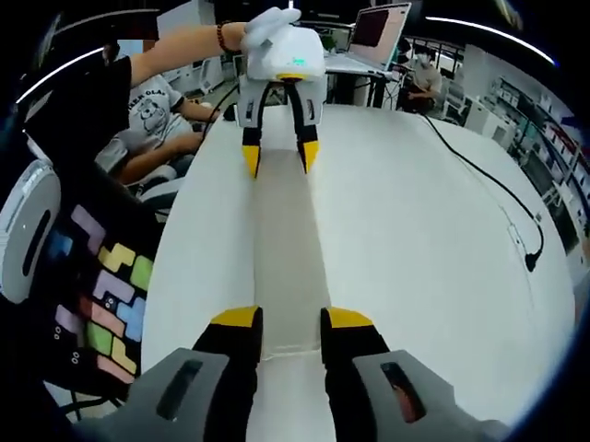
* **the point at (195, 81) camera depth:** 2.06 metres.
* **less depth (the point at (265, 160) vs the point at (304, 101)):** The point at (304, 101).
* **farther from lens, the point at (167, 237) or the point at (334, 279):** The point at (167, 237).
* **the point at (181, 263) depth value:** 0.19 metres.
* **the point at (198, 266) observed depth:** 0.18 metres.
